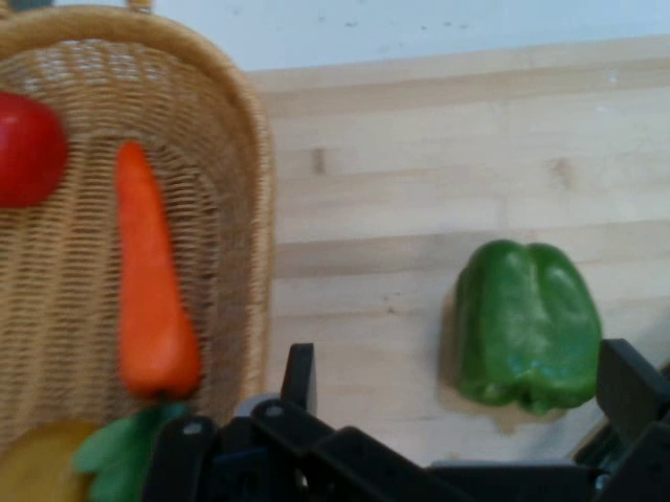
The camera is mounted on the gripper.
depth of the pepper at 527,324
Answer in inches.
approx. 12.0 inches
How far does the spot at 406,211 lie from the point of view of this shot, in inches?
approx. 15.8 inches
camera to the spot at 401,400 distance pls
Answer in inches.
approx. 13.8 inches
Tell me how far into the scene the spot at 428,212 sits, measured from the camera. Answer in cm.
approx. 40.0 centimeters
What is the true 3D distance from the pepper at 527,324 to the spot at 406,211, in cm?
approx. 12.4 centimeters
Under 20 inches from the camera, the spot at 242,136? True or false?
true
